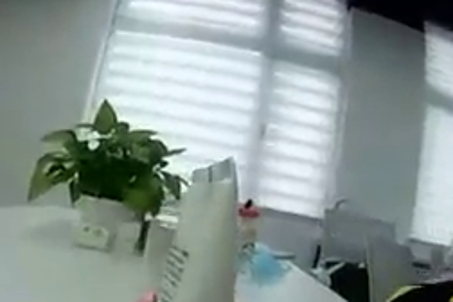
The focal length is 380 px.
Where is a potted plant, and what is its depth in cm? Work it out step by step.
Location: (110, 162)
Edges: (84, 221), (130, 127)
Span in the image = √((130 − 84)² + (221 − 127)²) = 105 px
True span ≈ 27.8 cm
Distance from the camera = focal length × true span / span in the image = 380 × 27.8 / 105 = 100.6 cm
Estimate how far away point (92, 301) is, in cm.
52.5
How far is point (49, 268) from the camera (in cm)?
64.5
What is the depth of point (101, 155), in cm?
94.2
